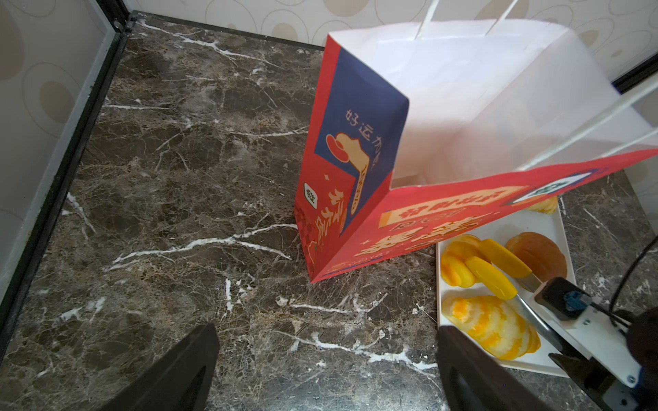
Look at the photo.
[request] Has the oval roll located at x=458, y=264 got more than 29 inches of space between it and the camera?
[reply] nope
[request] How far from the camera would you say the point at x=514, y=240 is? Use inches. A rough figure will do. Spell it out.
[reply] sixteen inches
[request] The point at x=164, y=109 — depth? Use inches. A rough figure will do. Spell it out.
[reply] fifteen inches
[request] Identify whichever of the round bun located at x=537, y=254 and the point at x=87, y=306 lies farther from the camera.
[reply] the round bun located at x=537, y=254
